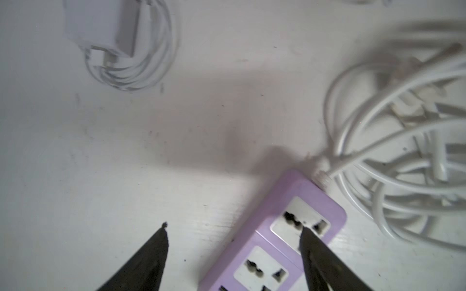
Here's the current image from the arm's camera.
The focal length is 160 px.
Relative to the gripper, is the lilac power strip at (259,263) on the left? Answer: no
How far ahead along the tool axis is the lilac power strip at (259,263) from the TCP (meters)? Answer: about 0.017 meters
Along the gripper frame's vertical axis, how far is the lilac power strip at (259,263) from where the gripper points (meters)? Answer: 0.056 meters down
